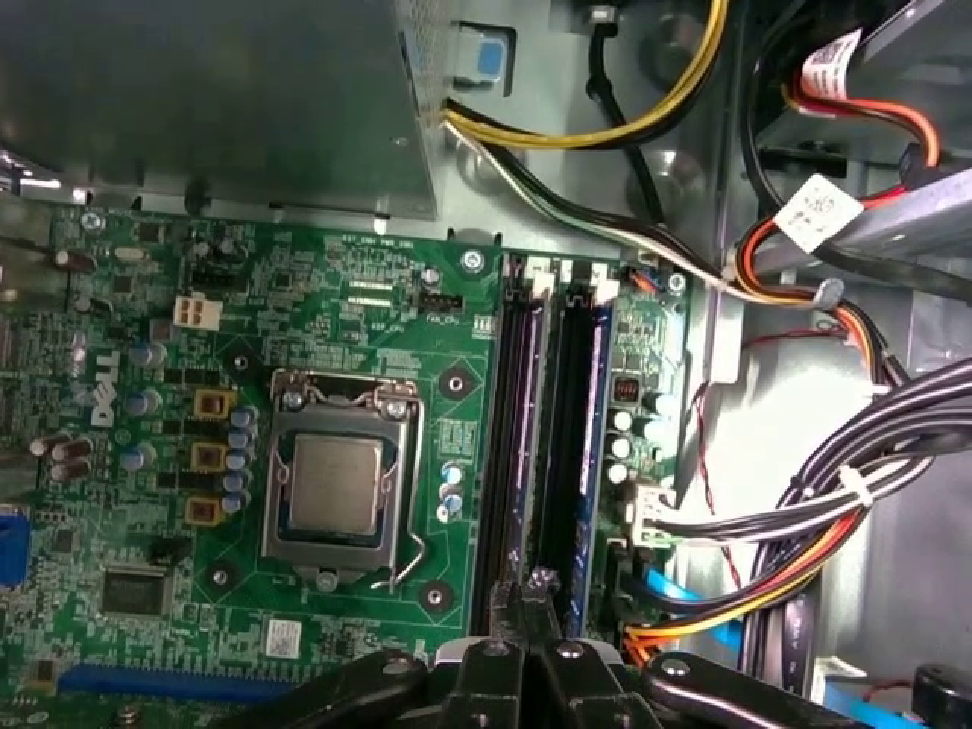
Prompt: I'm curious how wide the CPU socket near (x=345, y=436) is. In mm, please. Roughly is fine. Don't use digits.
Response: Forty-nine millimetres

Prompt: how far away is the CPU socket near (x=345, y=436) from the camera in this shot
In mm, please. Roughly is fine. Don't use digits.
Response: Two hundred six millimetres

Prompt: Roughly how long would you say the CPU socket near (x=345, y=436) is? In mm, please. Roughly is fine. Don't use digits.
Response: Seventy-one millimetres

Prompt: From where this photo was taken, how far away is the motherboard near (x=289, y=441)? In mm, please. Roughly is fine. Don't use digits.
Response: Two hundred five millimetres

